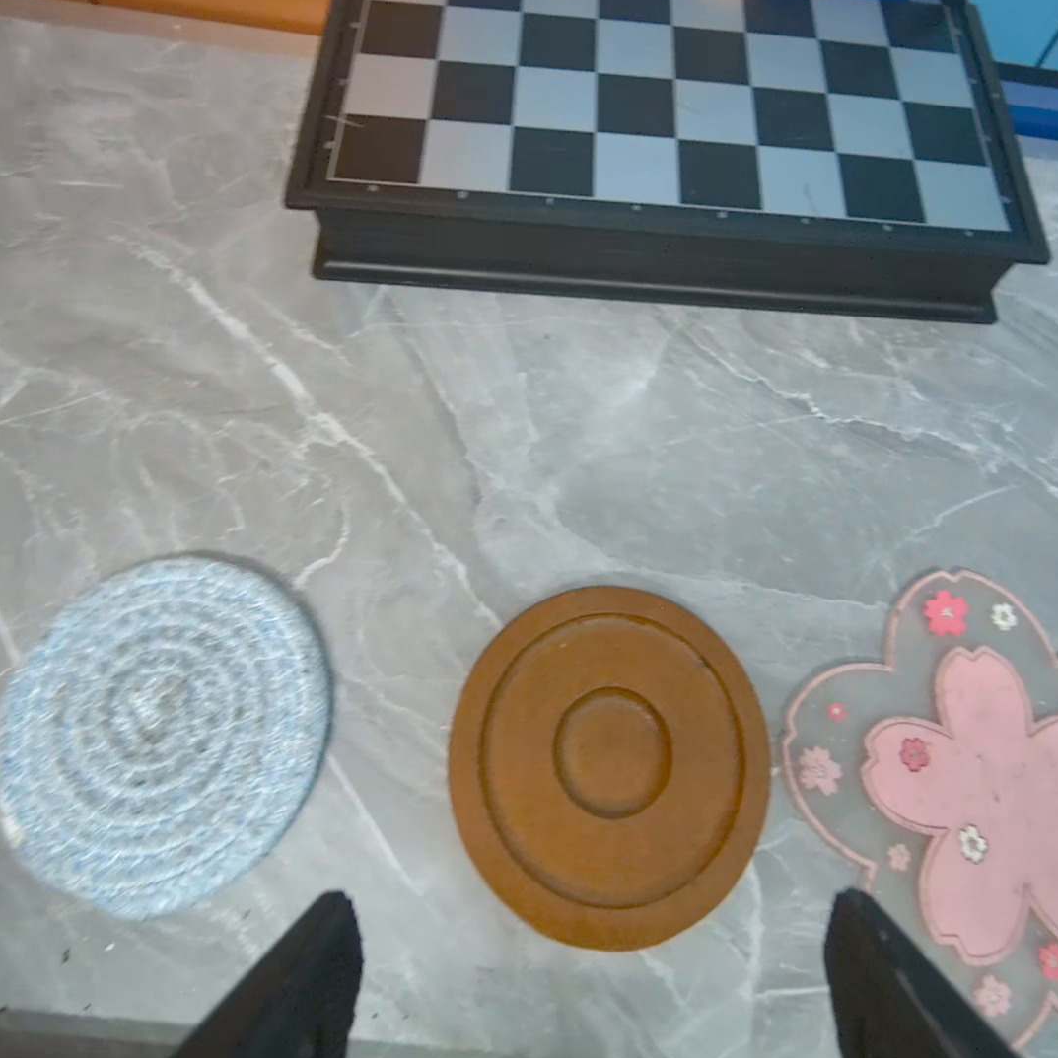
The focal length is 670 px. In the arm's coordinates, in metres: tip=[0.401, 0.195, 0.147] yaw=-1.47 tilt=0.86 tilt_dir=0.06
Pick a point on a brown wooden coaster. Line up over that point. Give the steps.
Brown wooden coaster: at (609, 747)
Going straight down, the gripper lands at: (563, 880)
Gap right in the picture ~ 0.016 m
Gap up in the picture ~ 0.039 m
Picture right, in the arm's axes = (cos(yaw), sin(yaw)) = (cos(-1.47), sin(-1.47)) = (0.101, -0.995)
Picture up, in the arm's axes = (-sin(yaw), cos(yaw)) = (0.995, 0.101)
Move = gap right * picture right + gap up * picture up = 0.016 * (0.101, -0.995) + 0.039 * (0.995, 0.101) = (0.040, -0.012) m
Goal = tip + move = (0.401, 0.195) + (0.040, -0.012) = (0.441, 0.183) m
Length of the move = sqrt(0.040**2 + (-0.012)**2) = 0.042 m
Lined up to begin with (within 0.02 m)? 0.042 >= 0.02, so no
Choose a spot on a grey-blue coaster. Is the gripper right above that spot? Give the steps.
Grey-blue coaster: at (163, 723)
Going straight down, the gripper lands at: (563, 880)
Gap right in the picture ~ -0.133 m
Gap up in the picture ~ 0.045 m
Picture right, in the arm's axes = (cos(yaw), sin(yaw)) = (cos(-1.47), sin(-1.47)) = (0.101, -0.995)
Picture up, in the arm's axes = (-sin(yaw), cos(yaw)) = (0.995, 0.101)
Move = gap right * picture right + gap up * picture up = -0.133 * (0.101, -0.995) + 0.045 * (0.995, 0.101) = (0.031, 0.137) m
Goal = tip + move = (0.401, 0.195) + (0.031, 0.137) = (0.432, 0.332) m
Length of the move = sqrt(0.031**2 + 0.137**2) = 0.140 m
Lined up (within 0.02 m)? 0.140 >= 0.02, so no
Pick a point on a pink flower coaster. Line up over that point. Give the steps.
Pink flower coaster: at (991, 768)
Going straight down, the gripper lands at: (563, 880)
Gap right in the picture ~ 0.155 m
Gap up in the picture ~ 0.033 m
Picture right, in the arm's axes = (cos(yaw), sin(yaw)) = (cos(-1.47), sin(-1.47)) = (0.101, -0.995)
Picture up, in the arm's axes = (-sin(yaw), cos(yaw)) = (0.995, 0.101)
Move = gap right * picture right + gap up * picture up = 0.155 * (0.101, -0.995) + 0.033 * (0.995, 0.101) = (0.048, -0.151) m
Goal = tip + move = (0.401, 0.195) + (0.048, -0.151) = (0.449, 0.044) m
Length of the move = sqrt(0.048**2 + (-0.151)**2) = 0.158 m
Lined up to begin with (within 0.02 m)? 0.158 >= 0.02, so no
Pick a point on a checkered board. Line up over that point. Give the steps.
Checkered board: at (643, 90)
Going straight down, the gripper lands at: (563, 880)
Gap right in the picture ~ 0.031 m
Gap up in the picture ~ 0.301 m
Picture right, in the arm's axes = (cos(yaw), sin(yaw)) = (cos(-1.47), sin(-1.47)) = (0.101, -0.995)
Picture up, in the arm's axes = (-sin(yaw), cos(yaw)) = (0.995, 0.101)
Move = gap right * picture right + gap up * picture up = 0.031 * (0.101, -0.995) + 0.301 * (0.995, 0.101) = (0.303, 0.000) m
Goal = tip + move = (0.401, 0.195) + (0.303, 0.000) = (0.704, 0.195) m
Length of the move = sqrt(0.303**2 + 0.000**2) = 0.303 m
Lined up to begin with (within 0.02 m)? 0.303 >= 0.02, so no
